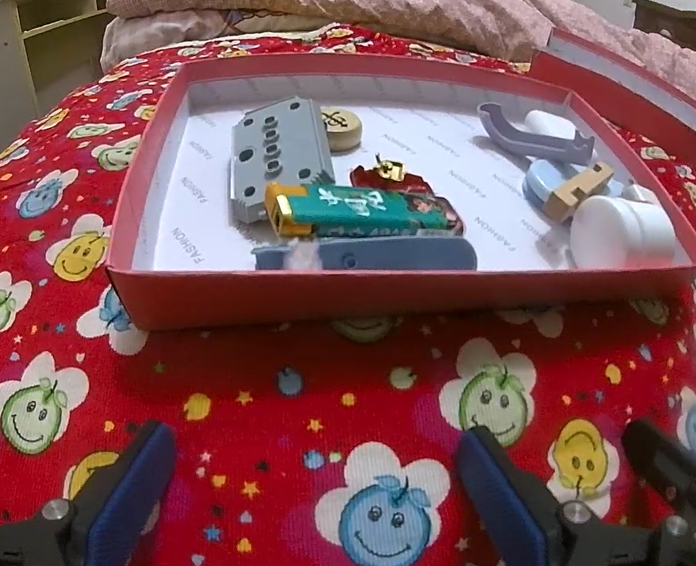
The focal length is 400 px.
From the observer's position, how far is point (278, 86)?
0.735 ft

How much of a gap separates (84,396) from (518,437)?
0.147m

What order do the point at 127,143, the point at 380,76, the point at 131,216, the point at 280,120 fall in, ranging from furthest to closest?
the point at 380,76, the point at 127,143, the point at 280,120, the point at 131,216

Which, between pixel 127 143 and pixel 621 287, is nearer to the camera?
pixel 621 287

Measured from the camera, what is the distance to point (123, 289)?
103 mm

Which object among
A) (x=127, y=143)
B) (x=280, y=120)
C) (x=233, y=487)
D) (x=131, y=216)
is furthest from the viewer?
(x=127, y=143)

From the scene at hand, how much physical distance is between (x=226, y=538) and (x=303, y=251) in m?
0.091

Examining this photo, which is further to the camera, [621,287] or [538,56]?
[538,56]

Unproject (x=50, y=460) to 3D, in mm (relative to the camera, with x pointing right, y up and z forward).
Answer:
(-96, -56, 92)

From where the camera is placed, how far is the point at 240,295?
0.369 ft

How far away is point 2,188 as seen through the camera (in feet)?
0.564

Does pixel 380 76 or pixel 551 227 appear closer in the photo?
pixel 551 227

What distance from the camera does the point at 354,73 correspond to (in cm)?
22.8

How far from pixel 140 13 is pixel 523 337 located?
85.0 cm

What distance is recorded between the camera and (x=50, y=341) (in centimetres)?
11.7

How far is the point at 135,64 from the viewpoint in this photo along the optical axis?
1.342ft

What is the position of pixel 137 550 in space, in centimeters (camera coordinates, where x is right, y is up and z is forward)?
(-5.9, -7.5, 8.2)

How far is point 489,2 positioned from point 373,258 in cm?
75.8

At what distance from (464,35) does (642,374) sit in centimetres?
69.1

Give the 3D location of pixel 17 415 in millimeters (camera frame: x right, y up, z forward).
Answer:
(-115, -44, 97)

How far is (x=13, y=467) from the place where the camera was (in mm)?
85

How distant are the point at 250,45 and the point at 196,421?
49.0 cm

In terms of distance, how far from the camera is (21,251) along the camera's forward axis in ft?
0.461
